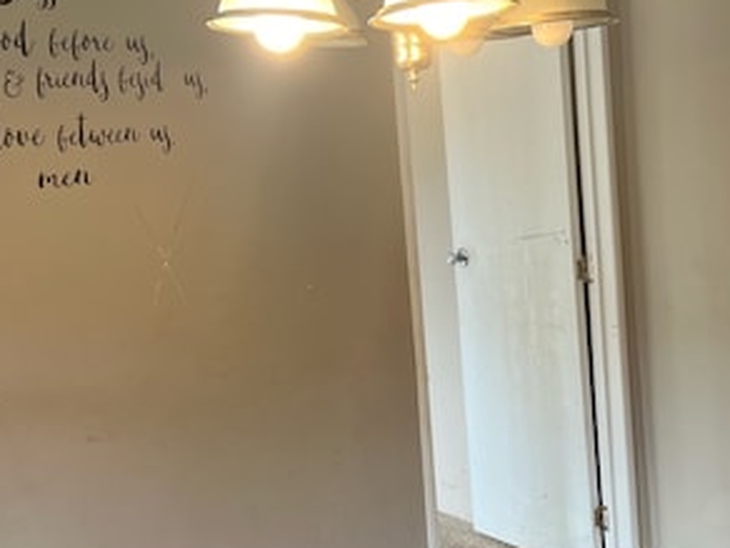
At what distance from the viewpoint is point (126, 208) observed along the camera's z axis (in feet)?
8.71

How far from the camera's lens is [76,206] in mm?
2599

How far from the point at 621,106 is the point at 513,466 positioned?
1.37m

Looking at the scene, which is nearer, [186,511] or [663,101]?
[186,511]

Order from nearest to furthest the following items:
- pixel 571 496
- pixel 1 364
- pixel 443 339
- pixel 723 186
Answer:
pixel 1 364, pixel 723 186, pixel 571 496, pixel 443 339

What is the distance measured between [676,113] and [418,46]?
6.02 ft

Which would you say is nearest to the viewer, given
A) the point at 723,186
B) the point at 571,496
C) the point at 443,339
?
the point at 723,186

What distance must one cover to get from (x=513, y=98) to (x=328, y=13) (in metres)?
2.28

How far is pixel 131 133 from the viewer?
265 centimetres

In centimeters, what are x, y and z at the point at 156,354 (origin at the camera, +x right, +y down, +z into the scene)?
(-48, 19, 270)

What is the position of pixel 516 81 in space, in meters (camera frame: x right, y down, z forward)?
(0.50, -0.63, 3.64)

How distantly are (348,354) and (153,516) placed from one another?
62 cm

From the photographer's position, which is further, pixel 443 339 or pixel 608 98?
pixel 443 339

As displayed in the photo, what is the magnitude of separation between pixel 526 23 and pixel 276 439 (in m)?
1.59

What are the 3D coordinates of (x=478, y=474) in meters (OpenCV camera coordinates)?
(0.43, 0.75, 4.19)

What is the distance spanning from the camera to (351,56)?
2879mm

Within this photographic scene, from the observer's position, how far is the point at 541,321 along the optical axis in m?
3.71

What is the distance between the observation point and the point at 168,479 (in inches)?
107

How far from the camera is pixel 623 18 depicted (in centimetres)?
333

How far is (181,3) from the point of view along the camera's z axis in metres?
2.69

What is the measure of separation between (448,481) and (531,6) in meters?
3.21

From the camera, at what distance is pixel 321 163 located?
2883 mm

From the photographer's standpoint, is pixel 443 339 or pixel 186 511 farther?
pixel 443 339
